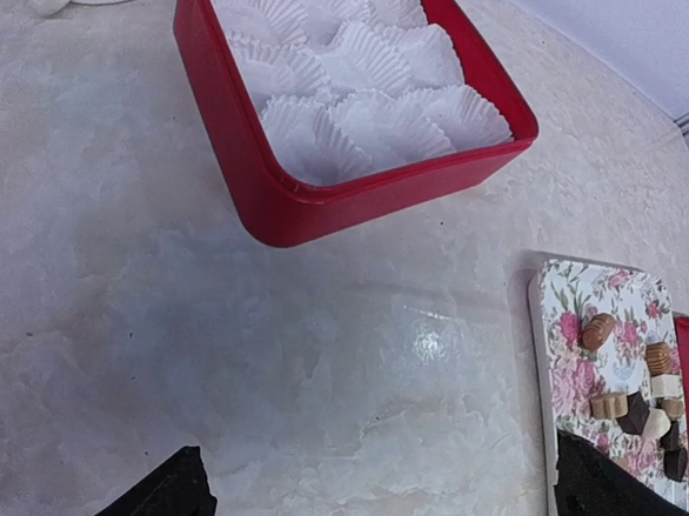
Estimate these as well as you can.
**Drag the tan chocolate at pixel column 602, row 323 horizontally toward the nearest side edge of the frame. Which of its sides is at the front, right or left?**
right

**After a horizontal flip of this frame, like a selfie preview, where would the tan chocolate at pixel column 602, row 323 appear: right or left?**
left

